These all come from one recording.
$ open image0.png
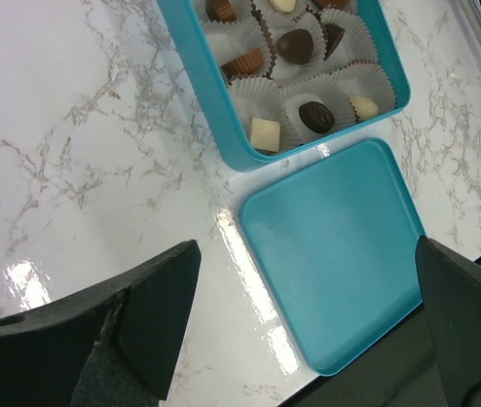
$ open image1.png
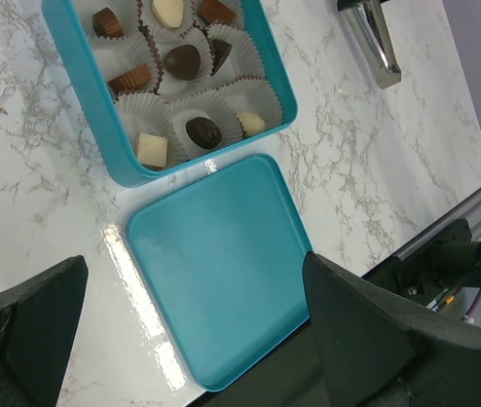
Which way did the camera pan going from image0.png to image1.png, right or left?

right

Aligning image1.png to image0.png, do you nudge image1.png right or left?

right

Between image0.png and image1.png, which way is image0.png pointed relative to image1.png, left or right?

left

